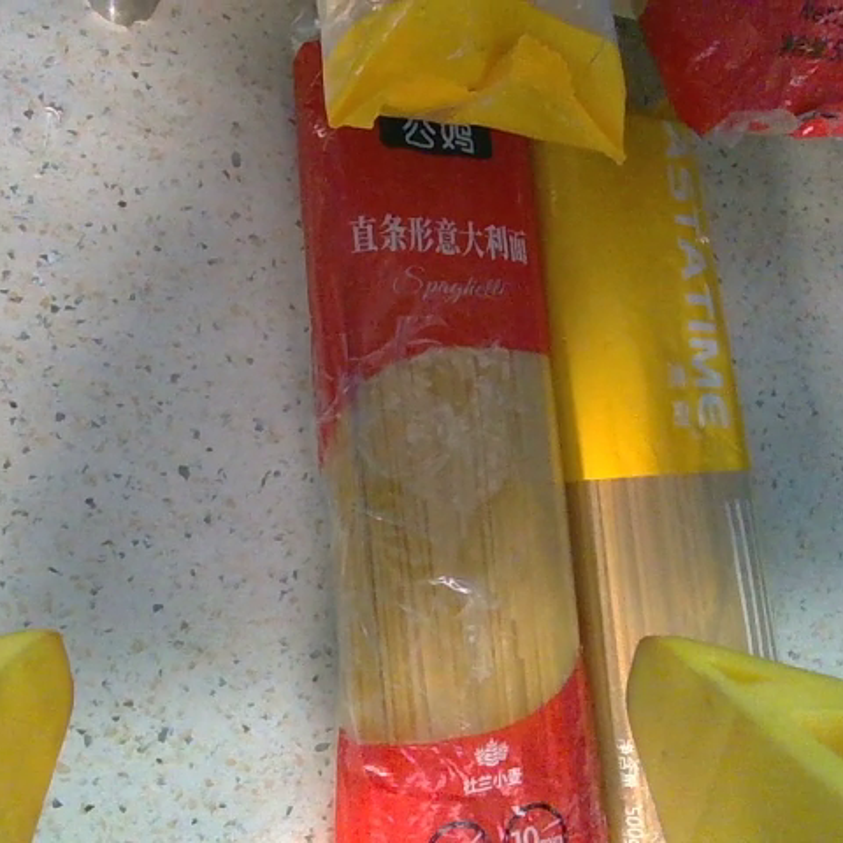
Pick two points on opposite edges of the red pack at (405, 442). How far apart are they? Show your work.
Actual span ≈ 7.7 cm
Opposite edges: (319, 447), (558, 434)
Apparent span = √((558 - 319)² + (447 - 434)²) = 239 px
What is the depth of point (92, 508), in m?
0.195
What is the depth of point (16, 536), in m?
0.188
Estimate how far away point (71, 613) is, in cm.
18.9
